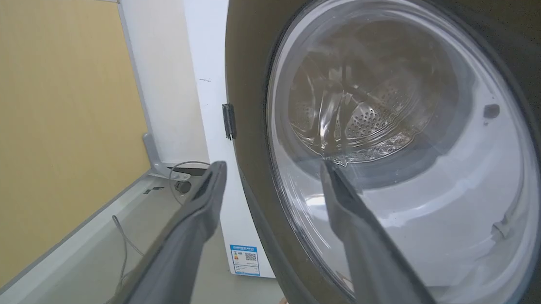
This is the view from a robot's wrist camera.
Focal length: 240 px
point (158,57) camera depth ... 37.4 in.
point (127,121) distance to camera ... 37.8 in.
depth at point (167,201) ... 40.3 in.
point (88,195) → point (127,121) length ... 12.3 in.
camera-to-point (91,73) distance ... 31.4 in.
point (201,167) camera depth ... 44.3 in.
